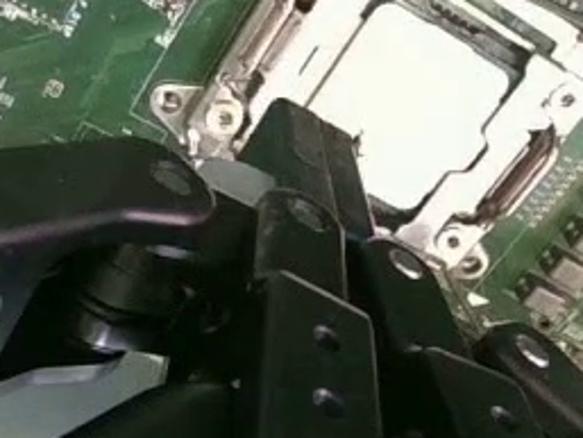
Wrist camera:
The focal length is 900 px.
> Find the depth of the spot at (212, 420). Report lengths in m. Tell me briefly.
0.085 meters from the camera.
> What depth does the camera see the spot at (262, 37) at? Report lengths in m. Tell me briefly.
Around 0.209 meters.
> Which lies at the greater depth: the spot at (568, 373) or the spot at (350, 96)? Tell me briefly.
The farther one is the spot at (350, 96).
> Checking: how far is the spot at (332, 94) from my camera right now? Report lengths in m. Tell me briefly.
Looks like 0.216 meters.
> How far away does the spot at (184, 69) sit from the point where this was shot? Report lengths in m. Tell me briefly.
0.218 meters.
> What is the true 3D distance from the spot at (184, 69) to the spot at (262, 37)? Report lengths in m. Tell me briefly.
Around 0.022 meters.
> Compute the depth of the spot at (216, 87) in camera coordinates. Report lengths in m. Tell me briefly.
About 0.215 meters.
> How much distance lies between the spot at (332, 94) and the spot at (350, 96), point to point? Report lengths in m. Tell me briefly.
I'd say 0.004 meters.
